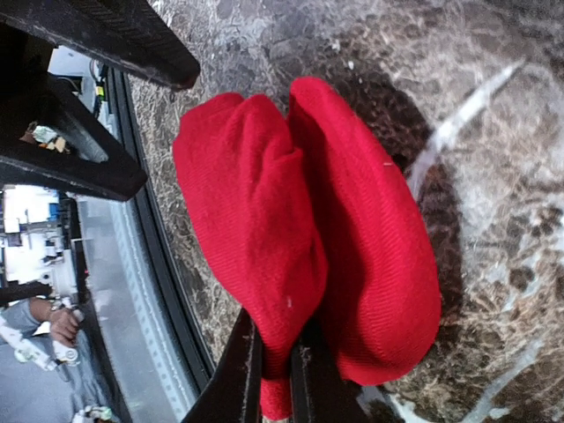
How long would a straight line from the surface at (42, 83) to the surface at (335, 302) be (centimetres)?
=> Around 13.4cm
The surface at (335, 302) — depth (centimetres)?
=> Around 7.2cm
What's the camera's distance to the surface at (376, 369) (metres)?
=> Around 0.063m
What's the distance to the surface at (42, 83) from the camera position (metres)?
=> Around 0.090m
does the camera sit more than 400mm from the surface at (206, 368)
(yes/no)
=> No
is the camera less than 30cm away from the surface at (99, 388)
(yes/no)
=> No
